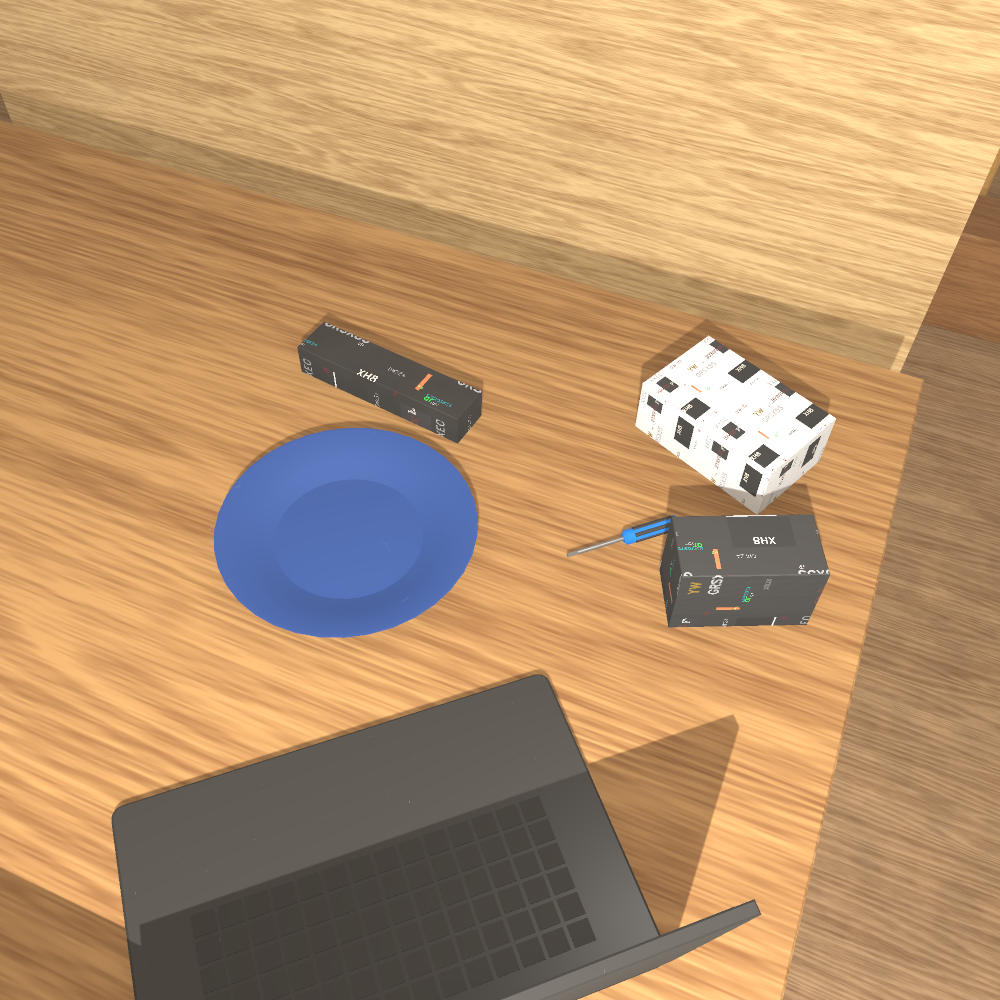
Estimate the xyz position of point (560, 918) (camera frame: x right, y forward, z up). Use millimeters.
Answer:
(43, 726, -296)

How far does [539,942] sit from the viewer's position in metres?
0.71

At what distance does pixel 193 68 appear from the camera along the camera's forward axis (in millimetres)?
1597

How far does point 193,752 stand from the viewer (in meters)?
0.81

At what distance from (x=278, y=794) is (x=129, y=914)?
12.8 cm

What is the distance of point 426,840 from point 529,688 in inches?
5.85

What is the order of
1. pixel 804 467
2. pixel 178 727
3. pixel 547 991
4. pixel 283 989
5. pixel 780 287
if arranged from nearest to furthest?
1. pixel 547 991
2. pixel 283 989
3. pixel 178 727
4. pixel 804 467
5. pixel 780 287

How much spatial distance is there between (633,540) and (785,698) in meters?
0.19

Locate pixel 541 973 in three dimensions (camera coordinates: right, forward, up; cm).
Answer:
(2.8, 70.3, -32.4)

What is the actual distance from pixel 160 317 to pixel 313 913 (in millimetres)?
680

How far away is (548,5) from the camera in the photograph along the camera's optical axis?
129.6 cm

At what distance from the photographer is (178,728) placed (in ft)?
2.71

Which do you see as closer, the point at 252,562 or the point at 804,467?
the point at 252,562

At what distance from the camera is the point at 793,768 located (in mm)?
812

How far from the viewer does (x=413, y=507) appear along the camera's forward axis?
3.162 ft

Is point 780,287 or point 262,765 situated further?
point 780,287

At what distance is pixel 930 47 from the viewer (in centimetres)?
115.5
